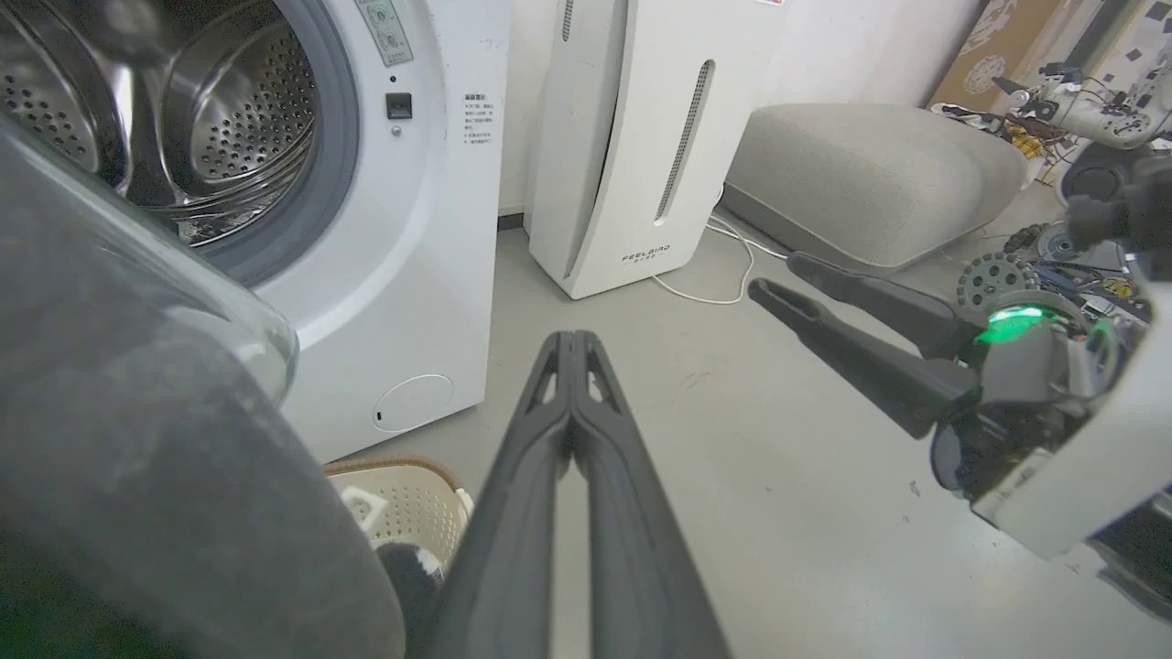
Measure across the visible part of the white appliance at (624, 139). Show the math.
Real span ≈ 39.7 cm
Endpoints: (540, 124), (731, 159)
Span in pixels = √((731 − 540)² + (159 − 124)²) = 194 px
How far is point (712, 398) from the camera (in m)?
0.852
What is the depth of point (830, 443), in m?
0.808
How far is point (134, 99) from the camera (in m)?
0.537
